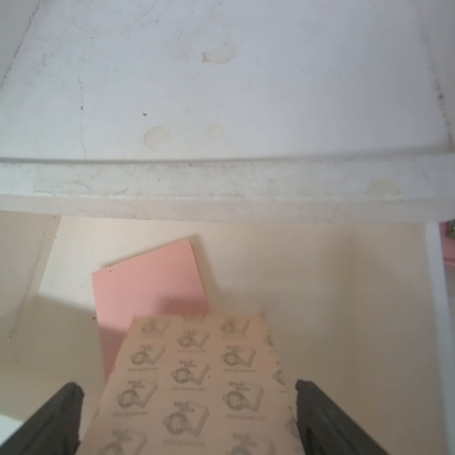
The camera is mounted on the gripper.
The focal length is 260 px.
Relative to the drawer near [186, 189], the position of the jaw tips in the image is lower.
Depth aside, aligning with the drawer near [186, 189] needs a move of 0.1 inches to the left and 2.3 inches up.
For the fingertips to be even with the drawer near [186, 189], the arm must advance 1.5 inches.
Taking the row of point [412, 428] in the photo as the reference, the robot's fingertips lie above it.
